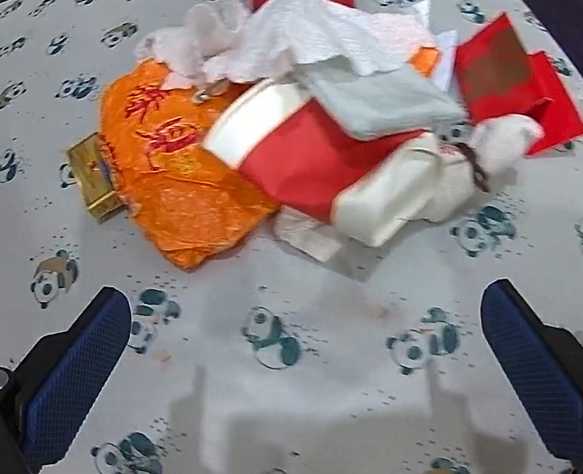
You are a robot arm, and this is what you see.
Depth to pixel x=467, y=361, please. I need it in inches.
About 7.5 in.
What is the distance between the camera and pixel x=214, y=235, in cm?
About 21.6 cm.
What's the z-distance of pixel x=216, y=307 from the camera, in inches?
About 8.4 in.
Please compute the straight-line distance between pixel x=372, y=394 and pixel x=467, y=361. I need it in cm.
About 4.9 cm.
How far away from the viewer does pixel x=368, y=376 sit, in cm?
About 19.2 cm.
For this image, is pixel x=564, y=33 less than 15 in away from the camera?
No.
